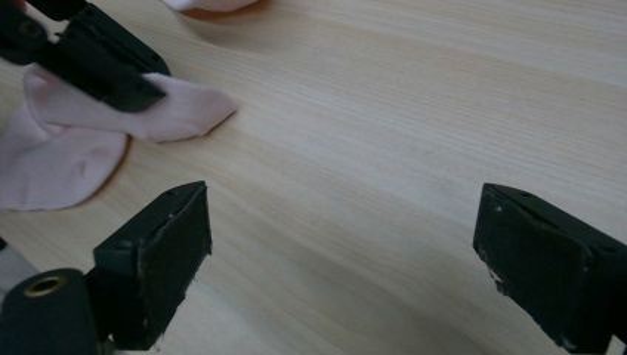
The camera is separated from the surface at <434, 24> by 16.5 cm.
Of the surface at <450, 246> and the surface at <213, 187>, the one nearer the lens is the surface at <450, 246>.
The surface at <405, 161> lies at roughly 13.9 cm from the camera.
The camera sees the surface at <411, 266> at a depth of 12.2 cm.
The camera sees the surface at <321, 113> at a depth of 15.8 cm.
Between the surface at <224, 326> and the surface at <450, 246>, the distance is 9.4 cm.
